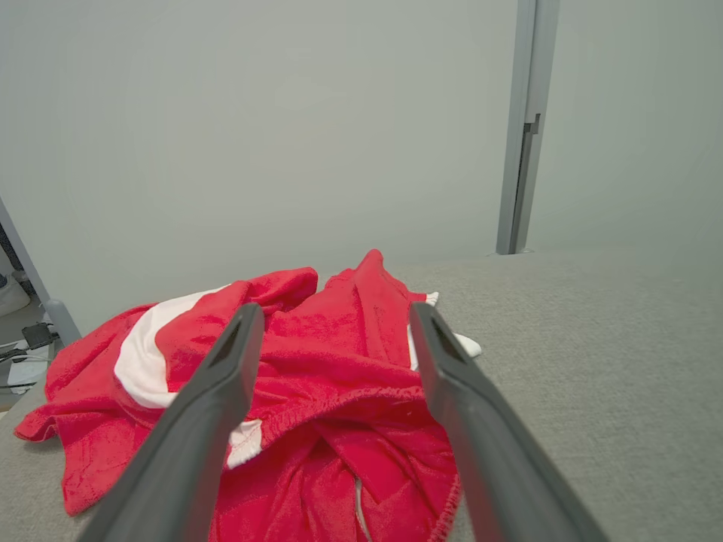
depth of the surface at [20, 154] = 0.616 meters
closest to lens, the surface at [563, 65] or the surface at [688, 326] = the surface at [688, 326]
further back: the surface at [39, 420] or the surface at [244, 173] = the surface at [244, 173]
the surface at [227, 418] distance from lens = 0.074 meters
range to the surface at [294, 345] = 0.234 meters
3D dist the surface at [688, 326] to the surface at [294, 345] = 0.314 meters
